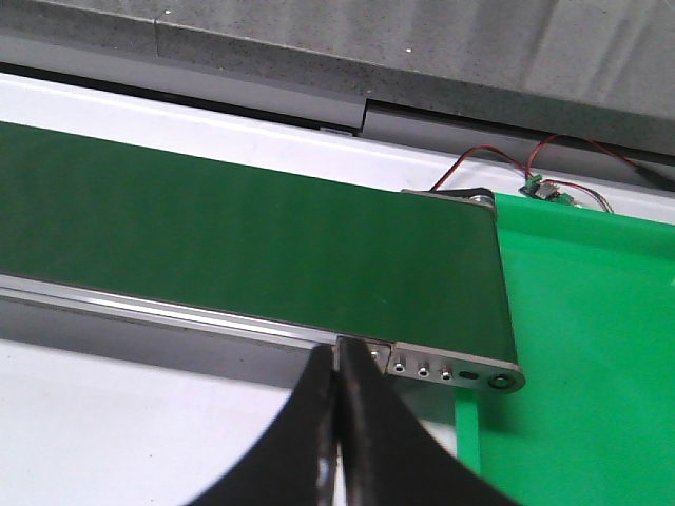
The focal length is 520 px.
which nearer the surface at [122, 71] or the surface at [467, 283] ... The surface at [467, 283].
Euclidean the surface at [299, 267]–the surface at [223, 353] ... 7.5 cm.
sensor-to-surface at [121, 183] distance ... 37.3 cm.
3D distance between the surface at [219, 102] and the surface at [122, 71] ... 10.5 cm.
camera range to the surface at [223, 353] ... 33.9 cm.
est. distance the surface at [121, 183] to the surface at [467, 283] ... 25.2 cm.
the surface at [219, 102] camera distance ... 58.3 cm.
